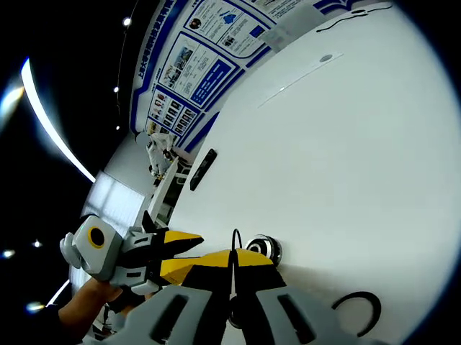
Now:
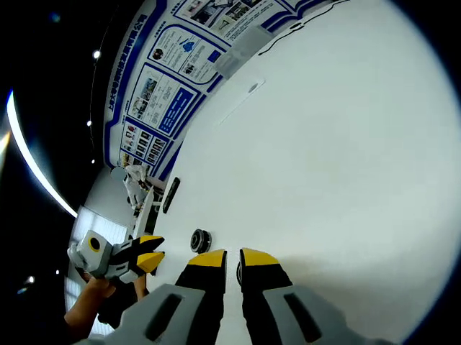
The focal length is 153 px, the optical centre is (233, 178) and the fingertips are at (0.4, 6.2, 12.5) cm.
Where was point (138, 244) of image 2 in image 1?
[162, 243]
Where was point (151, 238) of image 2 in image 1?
[183, 237]
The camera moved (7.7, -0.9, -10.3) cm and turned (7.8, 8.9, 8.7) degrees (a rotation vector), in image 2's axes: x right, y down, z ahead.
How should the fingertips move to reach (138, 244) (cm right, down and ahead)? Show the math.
Same point in image 1: (162, 243)
Lens distortion: too large to triangulate
Depth ≈ 21.1 cm
Right of the camera ≈ -16.6 cm
Down from the camera ≈ 11.7 cm
Offset = (right, down, depth) - fingertips = (-16.6, 11.7, 21.1) - (0.4, 6.2, 12.5) = (-17.0, 5.5, 8.6) cm
Between the fingers? no
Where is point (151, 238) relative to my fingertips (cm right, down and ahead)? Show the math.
Same point in image 1: (183, 237)
Lens distortion: too large to triangulate
Depth ≈ 21.7 cm
Right of the camera ≈ -13.9 cm
Down from the camera ≈ 10.4 cm
Offset = (right, down, depth) - fingertips = (-13.9, 10.4, 21.7) - (0.4, 6.2, 12.5) = (-14.3, 4.2, 9.2) cm
Between the fingers? no
